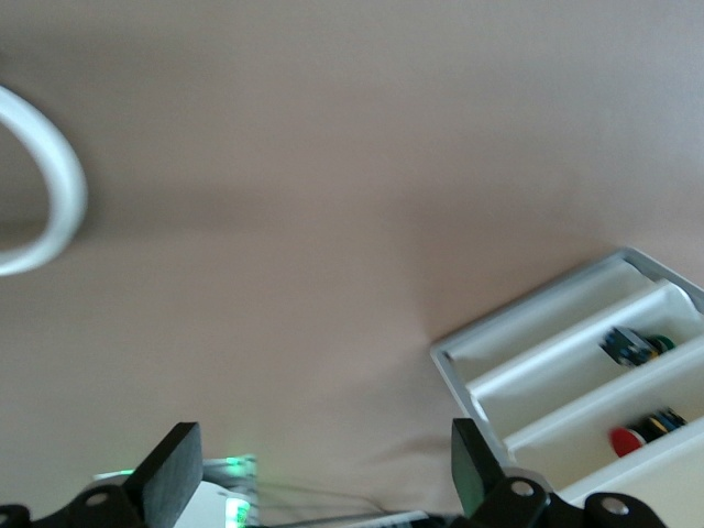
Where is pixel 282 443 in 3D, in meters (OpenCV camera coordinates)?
(-0.101, 0.242, 0.587)

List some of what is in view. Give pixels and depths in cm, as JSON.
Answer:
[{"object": "round red cap", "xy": [627, 442], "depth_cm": 38.7}]

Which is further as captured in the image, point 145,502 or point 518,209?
point 518,209

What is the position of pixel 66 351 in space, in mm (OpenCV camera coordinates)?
(-293, 84, 428)

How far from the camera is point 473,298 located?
516 mm

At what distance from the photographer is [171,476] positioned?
12.6cm

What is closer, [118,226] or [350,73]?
[350,73]

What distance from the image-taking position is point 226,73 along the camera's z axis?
12.76 inches

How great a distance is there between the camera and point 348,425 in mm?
598

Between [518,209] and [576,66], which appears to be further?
[518,209]

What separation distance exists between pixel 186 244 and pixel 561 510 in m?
0.367

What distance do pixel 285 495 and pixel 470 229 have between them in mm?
502

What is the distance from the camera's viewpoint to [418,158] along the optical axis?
39.9 centimetres

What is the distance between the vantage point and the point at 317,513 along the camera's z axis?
713mm

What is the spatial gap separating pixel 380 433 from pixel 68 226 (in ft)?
1.568

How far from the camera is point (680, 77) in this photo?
16.30 inches

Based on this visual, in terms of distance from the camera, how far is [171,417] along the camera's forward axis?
512mm

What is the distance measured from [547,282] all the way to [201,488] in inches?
20.91
